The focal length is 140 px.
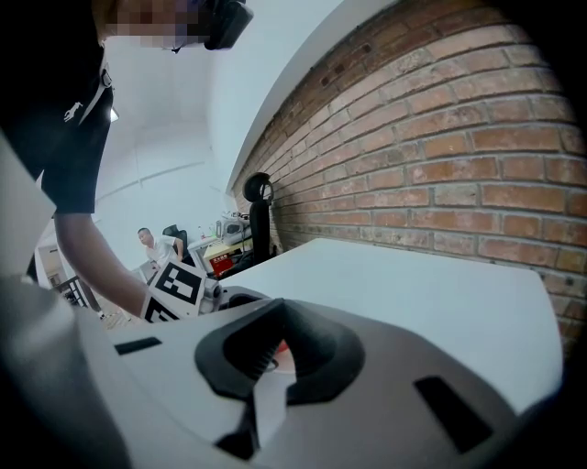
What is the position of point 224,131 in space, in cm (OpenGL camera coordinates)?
(-61.9, 94.8, -104.2)

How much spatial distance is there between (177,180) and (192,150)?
1.877 feet

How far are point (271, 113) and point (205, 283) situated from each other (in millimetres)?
745

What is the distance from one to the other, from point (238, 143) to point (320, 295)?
1042 millimetres

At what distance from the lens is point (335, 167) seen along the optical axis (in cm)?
46.4

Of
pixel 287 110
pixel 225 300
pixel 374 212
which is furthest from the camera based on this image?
pixel 287 110

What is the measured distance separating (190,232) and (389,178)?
2.447 meters

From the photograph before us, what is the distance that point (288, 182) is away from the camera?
742 mm

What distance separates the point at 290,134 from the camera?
23.02 inches

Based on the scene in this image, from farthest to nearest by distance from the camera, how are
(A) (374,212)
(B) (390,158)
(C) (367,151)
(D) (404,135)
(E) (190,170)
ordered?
(E) (190,170) > (A) (374,212) > (C) (367,151) > (B) (390,158) > (D) (404,135)

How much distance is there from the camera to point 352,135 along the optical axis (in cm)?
35.7

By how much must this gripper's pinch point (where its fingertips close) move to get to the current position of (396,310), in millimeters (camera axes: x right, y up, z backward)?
(192, -82, -84)

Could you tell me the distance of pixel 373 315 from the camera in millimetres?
201

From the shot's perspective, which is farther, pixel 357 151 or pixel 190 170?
pixel 190 170

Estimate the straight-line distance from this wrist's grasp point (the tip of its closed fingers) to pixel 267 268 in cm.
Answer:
40.8

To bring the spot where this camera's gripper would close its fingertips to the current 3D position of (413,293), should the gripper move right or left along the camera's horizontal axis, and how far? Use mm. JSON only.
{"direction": "right", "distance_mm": 243}

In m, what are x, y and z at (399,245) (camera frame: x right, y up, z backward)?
(0.328, -0.038, -0.356)

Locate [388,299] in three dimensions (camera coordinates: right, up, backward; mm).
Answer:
(186, -128, -218)

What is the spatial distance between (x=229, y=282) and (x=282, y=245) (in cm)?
65.3

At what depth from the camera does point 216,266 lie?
128.5 centimetres

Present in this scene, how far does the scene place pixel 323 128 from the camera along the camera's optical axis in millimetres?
433

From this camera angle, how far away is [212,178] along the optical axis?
2025mm

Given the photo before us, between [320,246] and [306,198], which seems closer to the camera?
[320,246]

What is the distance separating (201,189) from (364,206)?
2.366m

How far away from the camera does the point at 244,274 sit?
0.494 metres

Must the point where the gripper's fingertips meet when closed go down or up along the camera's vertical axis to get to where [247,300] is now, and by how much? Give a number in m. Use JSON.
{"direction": "down", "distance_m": 0.069}
